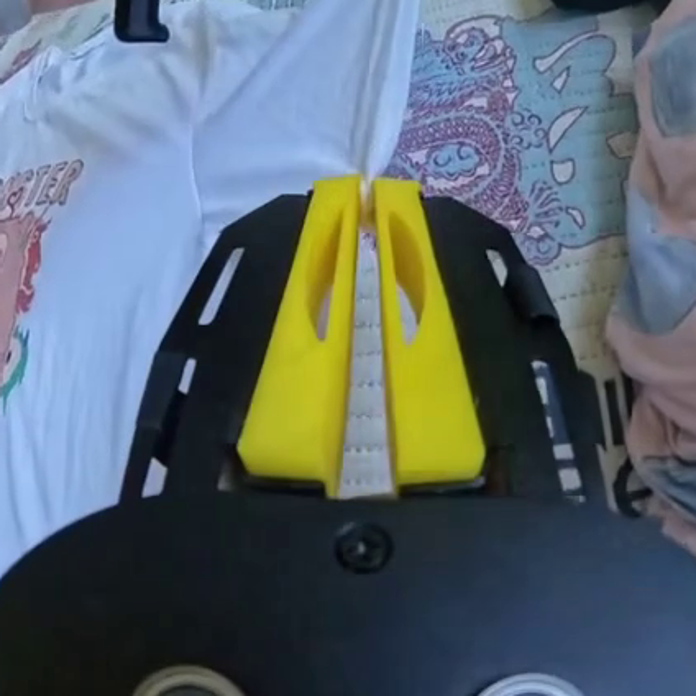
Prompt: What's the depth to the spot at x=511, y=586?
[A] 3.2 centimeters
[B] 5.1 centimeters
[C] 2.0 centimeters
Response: B

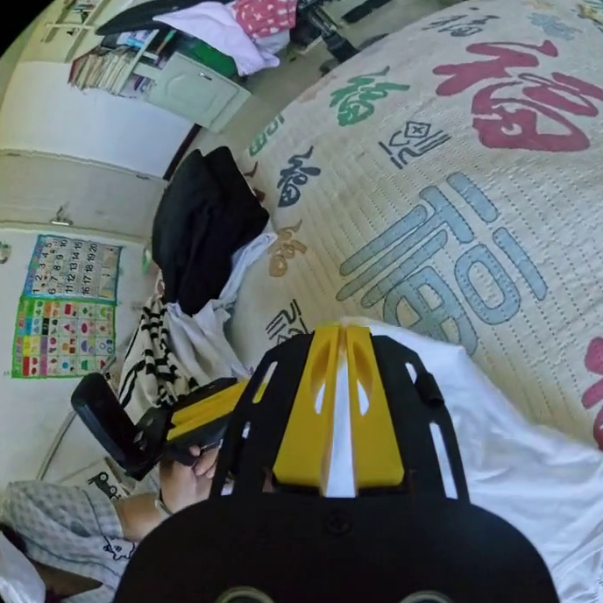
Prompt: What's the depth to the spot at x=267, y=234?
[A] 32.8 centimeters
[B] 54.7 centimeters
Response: A

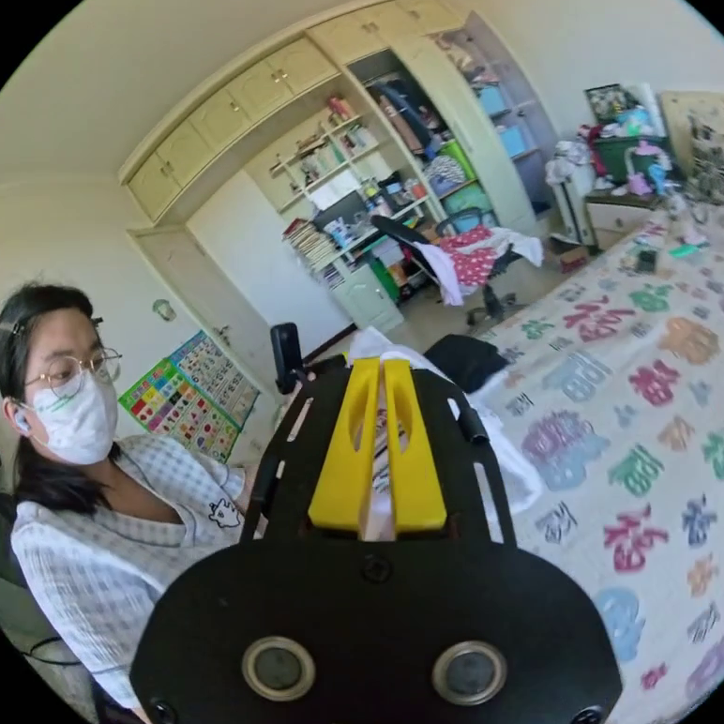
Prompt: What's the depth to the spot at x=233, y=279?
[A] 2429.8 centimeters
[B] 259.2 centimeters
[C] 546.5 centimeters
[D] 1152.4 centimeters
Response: B

